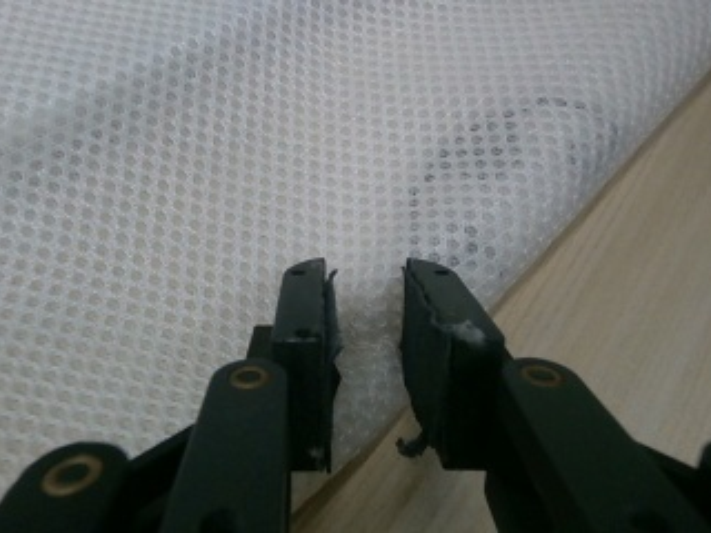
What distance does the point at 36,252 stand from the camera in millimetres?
114

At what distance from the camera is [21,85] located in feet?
0.446

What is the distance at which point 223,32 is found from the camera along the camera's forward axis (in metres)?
0.151

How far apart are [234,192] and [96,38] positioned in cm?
7.2

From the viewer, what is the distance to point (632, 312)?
0.127m

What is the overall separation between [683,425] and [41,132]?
0.595ft

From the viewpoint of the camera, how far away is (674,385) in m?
0.120

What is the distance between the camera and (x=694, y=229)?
139mm

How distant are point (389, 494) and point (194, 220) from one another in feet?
0.265

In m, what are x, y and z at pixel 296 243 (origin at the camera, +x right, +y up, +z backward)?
(-0.014, 0.005, -0.110)

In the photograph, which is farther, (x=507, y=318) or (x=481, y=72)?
(x=481, y=72)

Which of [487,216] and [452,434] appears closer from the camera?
[452,434]

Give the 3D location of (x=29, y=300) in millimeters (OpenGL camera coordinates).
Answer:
(-74, -8, -105)

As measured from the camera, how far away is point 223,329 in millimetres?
97

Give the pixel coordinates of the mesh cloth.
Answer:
(132, 167)

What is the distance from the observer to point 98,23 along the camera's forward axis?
150mm

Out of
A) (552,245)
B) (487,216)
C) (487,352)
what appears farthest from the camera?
(552,245)
